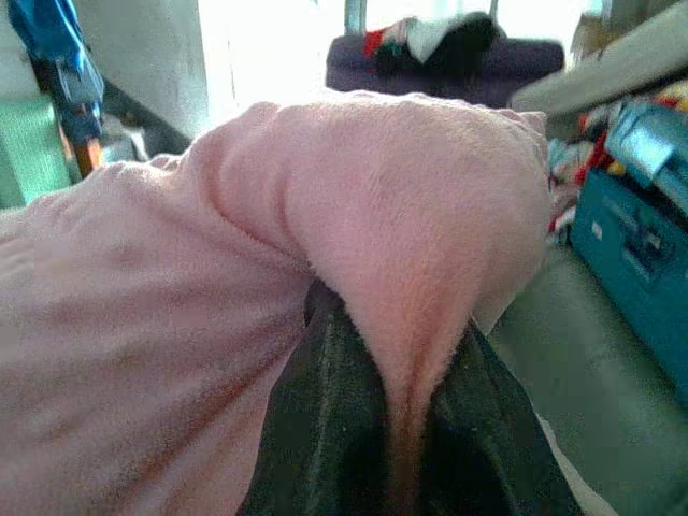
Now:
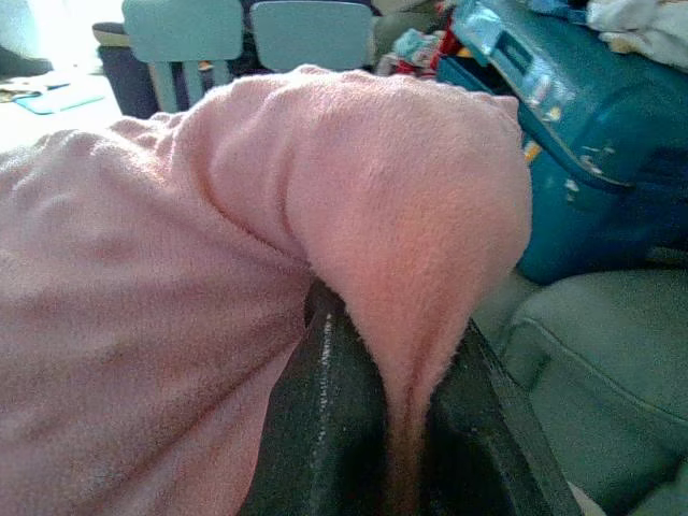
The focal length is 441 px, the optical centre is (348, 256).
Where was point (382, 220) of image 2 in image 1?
moved
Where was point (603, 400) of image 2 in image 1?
out of view
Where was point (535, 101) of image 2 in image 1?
out of view
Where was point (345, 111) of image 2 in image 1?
moved
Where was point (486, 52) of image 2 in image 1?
[649, 172]
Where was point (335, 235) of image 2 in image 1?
moved
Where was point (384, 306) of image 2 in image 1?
moved
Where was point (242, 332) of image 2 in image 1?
moved
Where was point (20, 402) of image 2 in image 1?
moved
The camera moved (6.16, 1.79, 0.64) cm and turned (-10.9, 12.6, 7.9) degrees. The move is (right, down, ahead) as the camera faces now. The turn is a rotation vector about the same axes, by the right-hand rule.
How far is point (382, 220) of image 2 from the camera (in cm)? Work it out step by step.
Same point in image 1: it moved, so can't triangulate
Estimated depth ≈ 6.6 cm
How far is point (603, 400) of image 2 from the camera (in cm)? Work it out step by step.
Same point in image 1: out of view, so can't triangulate
Estimated depth ≈ 47.0 cm
